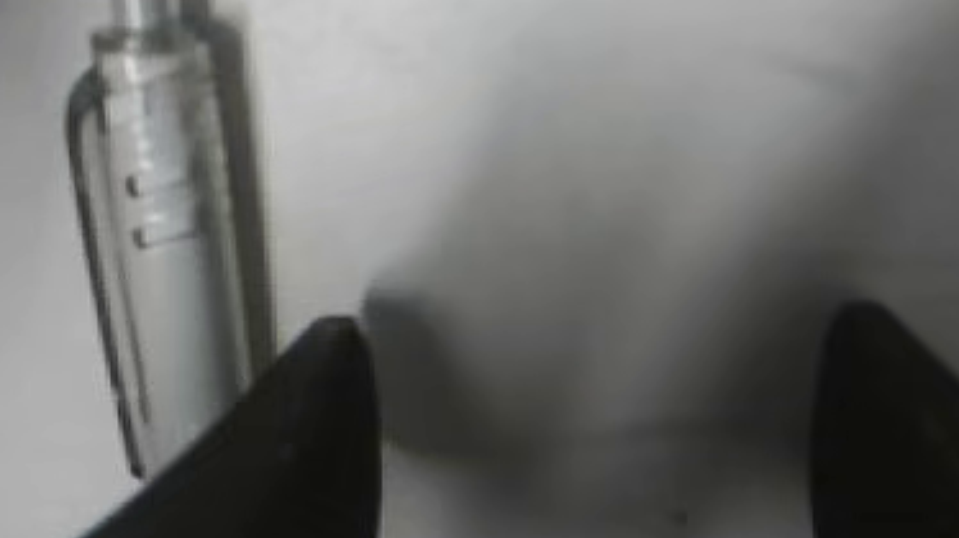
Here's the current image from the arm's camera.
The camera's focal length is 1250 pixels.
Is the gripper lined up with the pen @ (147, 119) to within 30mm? no
